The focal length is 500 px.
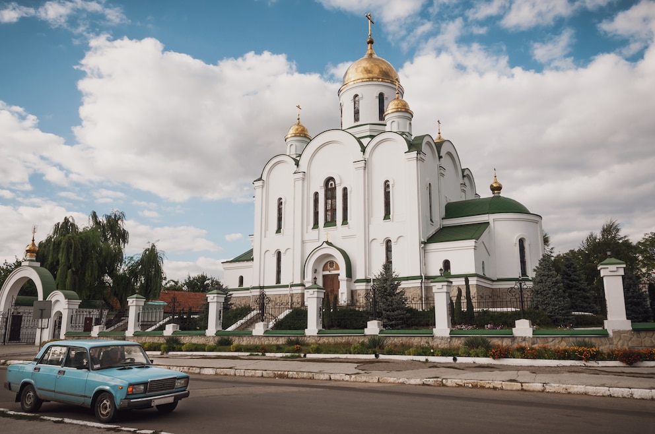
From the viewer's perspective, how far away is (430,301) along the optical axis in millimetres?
23422

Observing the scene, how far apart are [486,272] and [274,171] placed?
13.5 m

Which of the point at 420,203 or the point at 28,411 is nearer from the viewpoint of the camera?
the point at 28,411

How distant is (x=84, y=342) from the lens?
26.2 ft

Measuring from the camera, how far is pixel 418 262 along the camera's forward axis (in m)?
24.2

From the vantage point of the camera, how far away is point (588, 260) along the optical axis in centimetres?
4212

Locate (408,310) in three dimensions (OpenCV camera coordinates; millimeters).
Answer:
(3151, 3665, 19438)

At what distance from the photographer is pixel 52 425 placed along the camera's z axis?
6789 mm

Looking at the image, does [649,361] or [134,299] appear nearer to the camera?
[649,361]

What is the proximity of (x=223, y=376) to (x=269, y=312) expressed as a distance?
500 inches

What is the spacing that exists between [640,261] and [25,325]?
146 ft

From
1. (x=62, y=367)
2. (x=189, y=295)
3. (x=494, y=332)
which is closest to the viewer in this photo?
(x=62, y=367)

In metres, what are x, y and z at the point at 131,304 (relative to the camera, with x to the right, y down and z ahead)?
(-8.43, 3.77, 21.50)

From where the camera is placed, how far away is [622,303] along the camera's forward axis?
41.2 feet

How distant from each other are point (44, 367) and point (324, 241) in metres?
19.0

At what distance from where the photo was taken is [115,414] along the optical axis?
270 inches

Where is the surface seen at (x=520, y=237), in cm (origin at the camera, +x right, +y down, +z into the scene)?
(981, 106, 2534)

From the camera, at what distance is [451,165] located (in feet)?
101

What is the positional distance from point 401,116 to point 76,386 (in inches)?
920

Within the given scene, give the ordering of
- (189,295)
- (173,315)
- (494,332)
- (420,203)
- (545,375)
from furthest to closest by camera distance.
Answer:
(189,295), (420,203), (173,315), (494,332), (545,375)

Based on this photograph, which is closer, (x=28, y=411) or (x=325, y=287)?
(x=28, y=411)

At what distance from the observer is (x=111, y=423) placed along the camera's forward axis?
682 centimetres

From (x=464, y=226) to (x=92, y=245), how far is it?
67.7 feet
